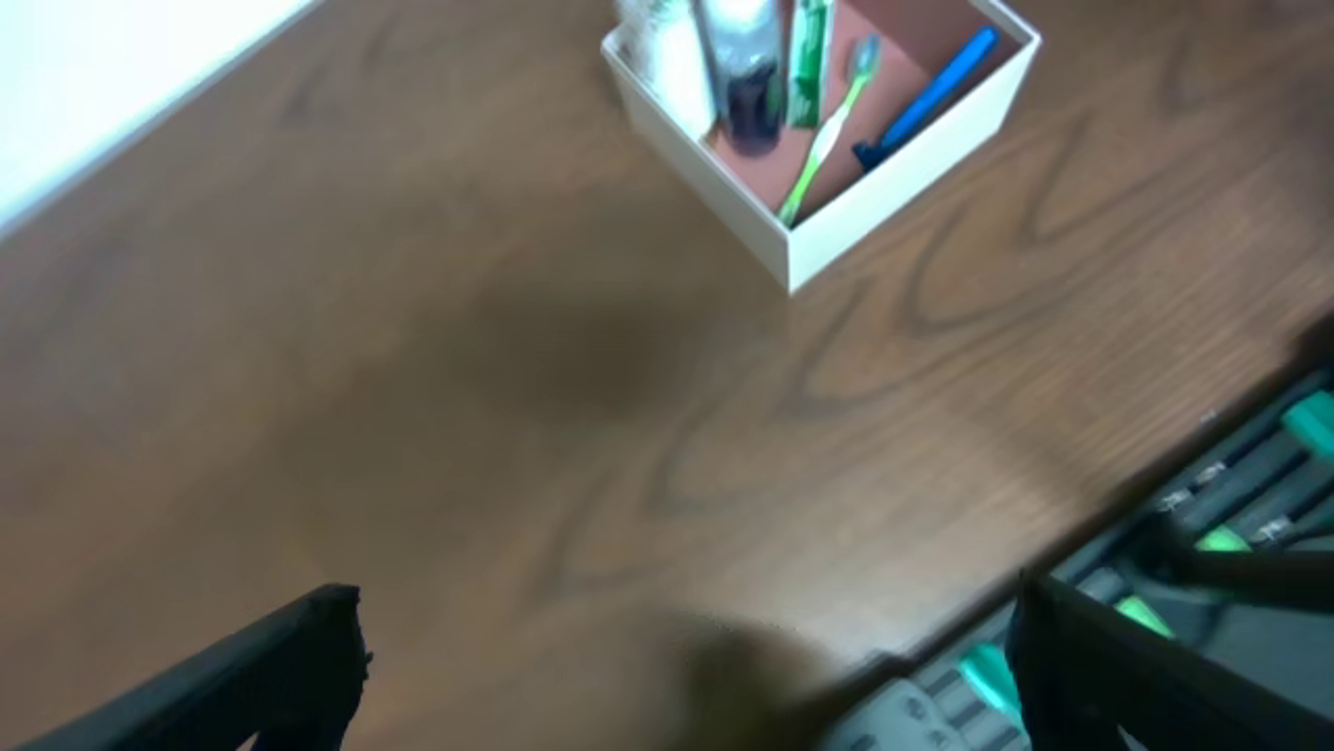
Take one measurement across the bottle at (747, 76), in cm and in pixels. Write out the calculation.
True span ≈ 4.0 cm
Endpoints: (715, 79), (780, 74)
Span in pixels = √((780 - 715)² + (79 - 74)²) = 65 px
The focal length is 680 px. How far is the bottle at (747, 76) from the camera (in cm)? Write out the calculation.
Depth = focal length × true span / span in pixels = 680 × 4.0 / 65 = 41.8 cm
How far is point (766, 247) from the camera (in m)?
0.442
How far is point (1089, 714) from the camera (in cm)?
7.8
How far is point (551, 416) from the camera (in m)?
0.479
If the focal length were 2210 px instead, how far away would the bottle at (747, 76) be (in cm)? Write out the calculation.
Depth = focal length × true span / span in pixels = 2210 × 4.0 / 65 = 136.0 cm
